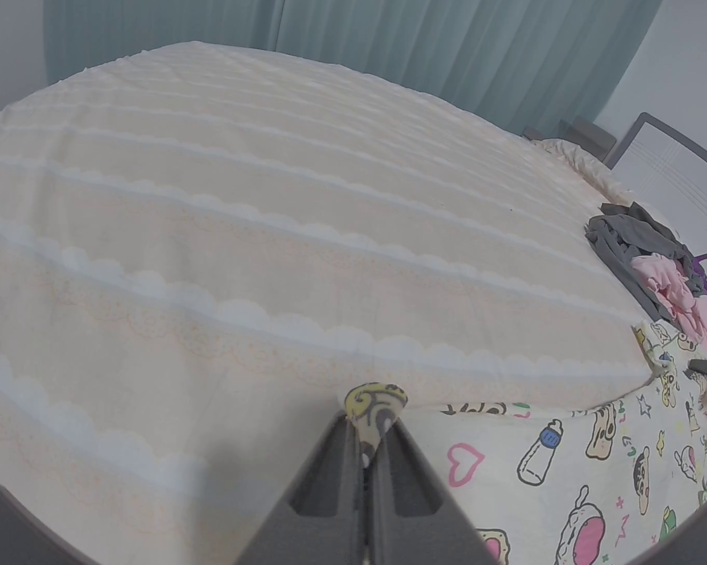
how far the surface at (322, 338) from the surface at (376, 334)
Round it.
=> 3cm
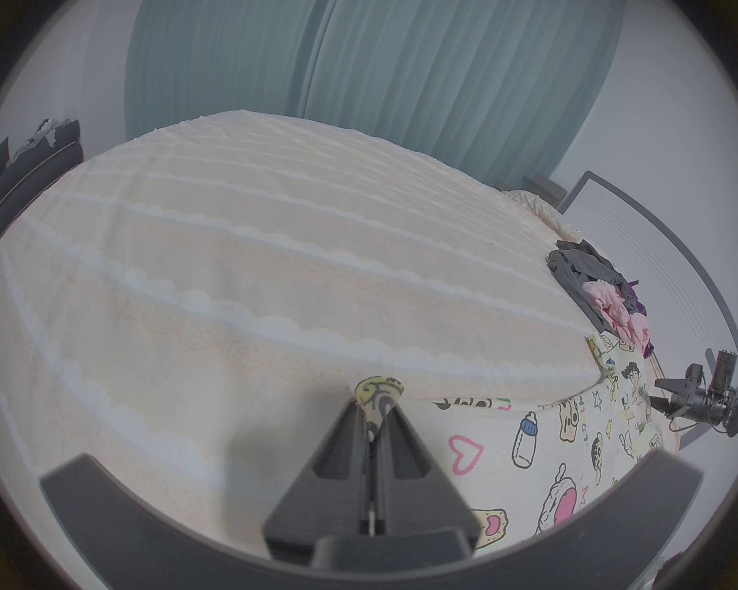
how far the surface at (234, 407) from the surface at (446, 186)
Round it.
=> 61cm
